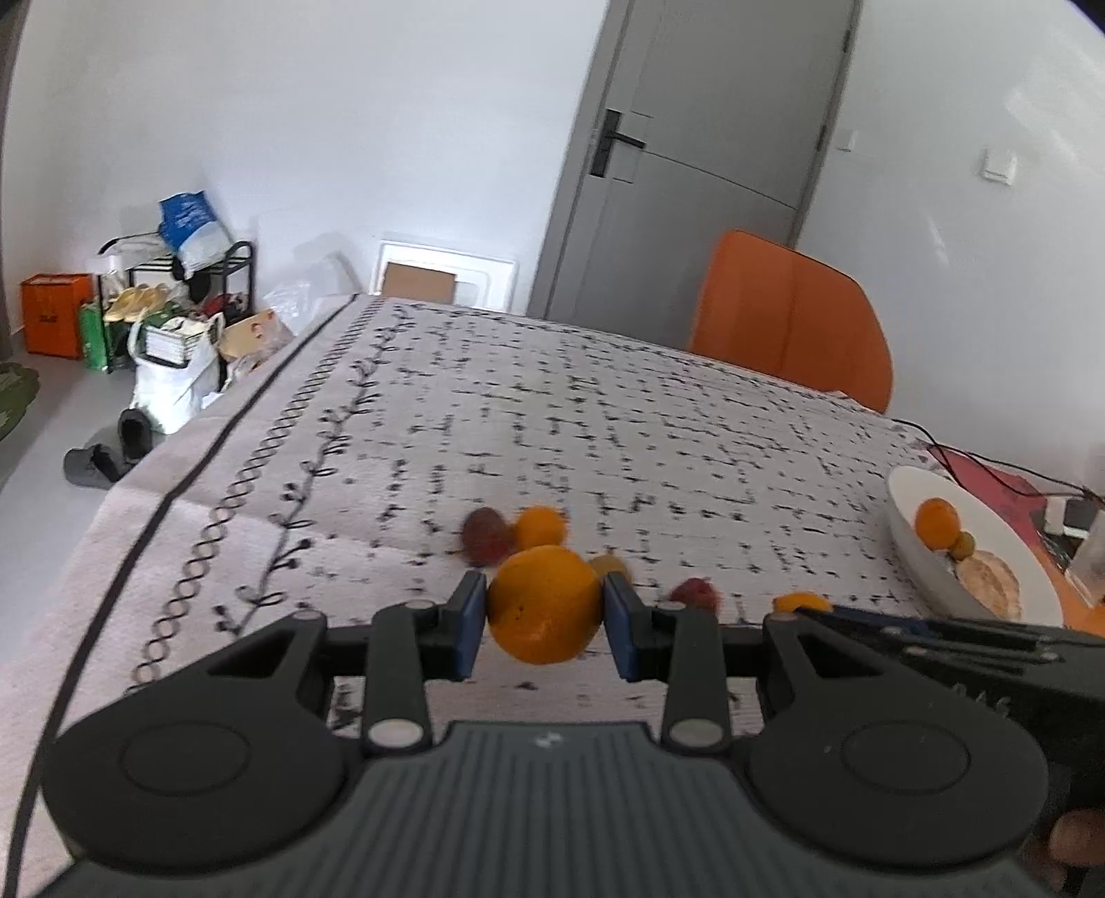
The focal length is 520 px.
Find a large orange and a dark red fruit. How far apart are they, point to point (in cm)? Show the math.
Large orange: pixel (543, 597), depth: about 13.5 cm
Dark red fruit: pixel (485, 535), depth: about 22.0 cm
Difference across the image: about 2.7 cm
Depth difference = 22.0 - 13.5 = 8.5 cm
Total distance = sqrt(difference across the image^2 + depth difference^2) = sqrt(2.7^2 + 8.5^2) = 8.9 cm
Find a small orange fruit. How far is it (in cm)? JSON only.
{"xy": [938, 525], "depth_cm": 31.6}
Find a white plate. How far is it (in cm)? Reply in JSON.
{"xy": [911, 484], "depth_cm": 35.8}
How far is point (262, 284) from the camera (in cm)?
157.6
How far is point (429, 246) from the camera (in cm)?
158.4
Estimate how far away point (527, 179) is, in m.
1.485
